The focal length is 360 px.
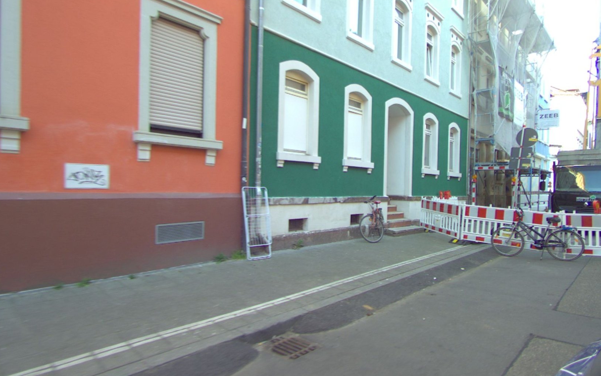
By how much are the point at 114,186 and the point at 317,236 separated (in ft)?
15.1

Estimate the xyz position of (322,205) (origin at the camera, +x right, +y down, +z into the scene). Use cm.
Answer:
(52, 40, 864)

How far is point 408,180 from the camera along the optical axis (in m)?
12.1

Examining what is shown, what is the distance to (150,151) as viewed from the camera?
5.50 m

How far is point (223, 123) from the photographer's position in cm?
648

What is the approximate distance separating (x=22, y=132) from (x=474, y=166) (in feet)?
52.0

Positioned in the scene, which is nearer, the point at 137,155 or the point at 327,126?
the point at 137,155

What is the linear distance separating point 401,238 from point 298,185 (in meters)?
3.65

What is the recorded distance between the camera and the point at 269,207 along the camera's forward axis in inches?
289

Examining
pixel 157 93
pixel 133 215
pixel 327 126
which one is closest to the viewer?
pixel 133 215

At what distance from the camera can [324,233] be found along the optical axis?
8585 mm

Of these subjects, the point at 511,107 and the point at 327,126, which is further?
the point at 511,107

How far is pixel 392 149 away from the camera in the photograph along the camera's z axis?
12.5 m

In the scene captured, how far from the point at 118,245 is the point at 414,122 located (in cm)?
991

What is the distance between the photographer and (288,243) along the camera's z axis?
25.2 feet

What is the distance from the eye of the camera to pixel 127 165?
5209mm

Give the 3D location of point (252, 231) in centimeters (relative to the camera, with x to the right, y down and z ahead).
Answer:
(-92, 80, 693)

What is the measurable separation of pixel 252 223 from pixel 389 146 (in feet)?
23.5

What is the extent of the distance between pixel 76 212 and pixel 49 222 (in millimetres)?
323

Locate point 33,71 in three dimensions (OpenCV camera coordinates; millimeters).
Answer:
(-3286, -1374, 4309)

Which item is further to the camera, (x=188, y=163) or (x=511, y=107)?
(x=511, y=107)

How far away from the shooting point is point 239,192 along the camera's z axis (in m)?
6.70

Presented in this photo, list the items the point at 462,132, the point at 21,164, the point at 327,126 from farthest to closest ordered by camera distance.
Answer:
the point at 462,132, the point at 327,126, the point at 21,164
